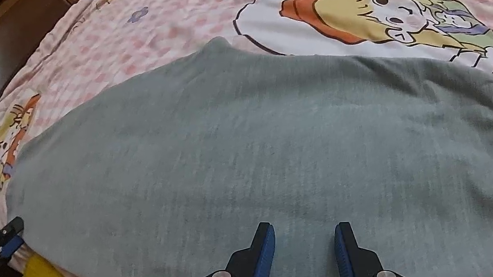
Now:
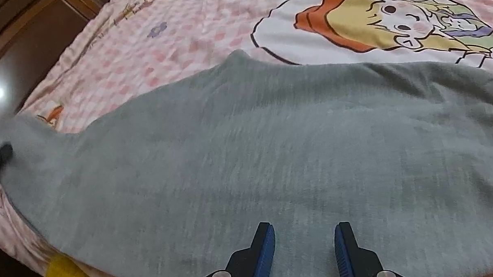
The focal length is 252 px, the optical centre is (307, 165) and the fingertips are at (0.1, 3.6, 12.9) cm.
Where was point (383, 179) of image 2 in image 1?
[371, 185]
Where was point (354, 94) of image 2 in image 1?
[342, 90]
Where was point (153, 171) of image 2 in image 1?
[124, 170]
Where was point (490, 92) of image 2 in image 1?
[487, 94]
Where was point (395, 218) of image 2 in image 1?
[384, 228]
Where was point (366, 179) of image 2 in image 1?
[353, 185]
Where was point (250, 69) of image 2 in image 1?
[229, 58]
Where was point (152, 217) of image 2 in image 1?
[123, 220]
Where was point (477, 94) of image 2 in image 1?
[473, 96]
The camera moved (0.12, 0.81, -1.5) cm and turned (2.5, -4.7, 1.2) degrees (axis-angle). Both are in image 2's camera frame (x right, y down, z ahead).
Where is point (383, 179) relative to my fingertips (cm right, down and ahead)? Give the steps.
Match in image 1: (371, 185)
Lens distortion: small
With the camera's turn undone = (371, 185) rotated by (-2.5, 4.7, -1.2) degrees = (394, 195)
Shift in y = 195 − 179 = 16 px
Pixels from centre = 195 − 165 = 30 px
Depth = (focal length × move down − pixels from centre × move ahead) / shift = (252 × 0.81 − 30 × (-1.5)) / 16 = (204.12 − (-45)) / 16 = 249.12 / 16 = 15.6 cm
Right of the camera ≈ 4.9 cm
Down from the camera ≈ 0.9 cm
From the fingertips = (right, down, depth) − fingertips = (4.9, 0.9, 15.6) − (0.1, 3.6, 12.9) = (4.8, -2.7, 2.7) cm
Would closing now pinch that exact spot? no
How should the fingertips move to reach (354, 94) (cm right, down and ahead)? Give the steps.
Match in image 1: (342, 90)
Lens distortion: small
With the camera's turn undone = (342, 90) rotated by (-2.5, 4.7, -1.2) degrees = (361, 100)
Shift in x = 361 − 354 = 7 px, too small to triangulate
Estimated depth ≈ 19.3 cm
Right of the camera ≈ 3.8 cm
Down from the camera ≈ -5.6 cm
From the fingertips = (right, down, depth) − fingertips = (3.8, -5.6, 19.3) − (0.1, 3.6, 12.9) = (3.7, -9.2, 6.4) cm
Would closing now pinch that exact spot? no
